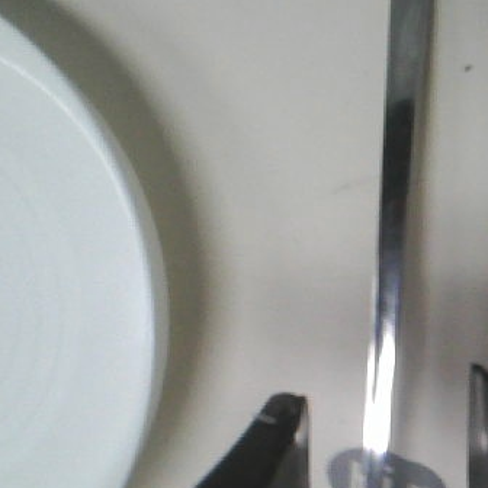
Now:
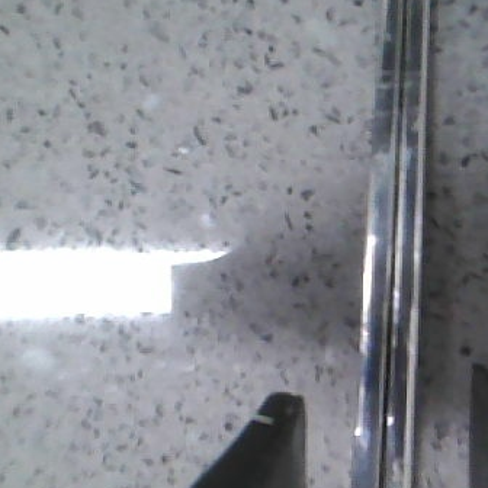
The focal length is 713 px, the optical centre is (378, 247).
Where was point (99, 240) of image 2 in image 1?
out of view
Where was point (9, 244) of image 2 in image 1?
out of view
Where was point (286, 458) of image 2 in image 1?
on the gripper
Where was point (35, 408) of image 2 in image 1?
out of view
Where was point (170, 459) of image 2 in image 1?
out of view
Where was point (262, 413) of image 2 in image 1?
on the gripper
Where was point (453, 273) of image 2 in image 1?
out of view
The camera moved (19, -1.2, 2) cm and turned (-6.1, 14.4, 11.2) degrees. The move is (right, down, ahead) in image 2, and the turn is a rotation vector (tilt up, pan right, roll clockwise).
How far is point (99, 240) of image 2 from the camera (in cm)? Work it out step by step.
Same point in image 1: out of view, so can't triangulate
Depth by eye ≈ 15.2 cm
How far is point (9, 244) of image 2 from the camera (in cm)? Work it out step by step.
Same point in image 1: out of view, so can't triangulate
Depth by eye ≈ 15.2 cm
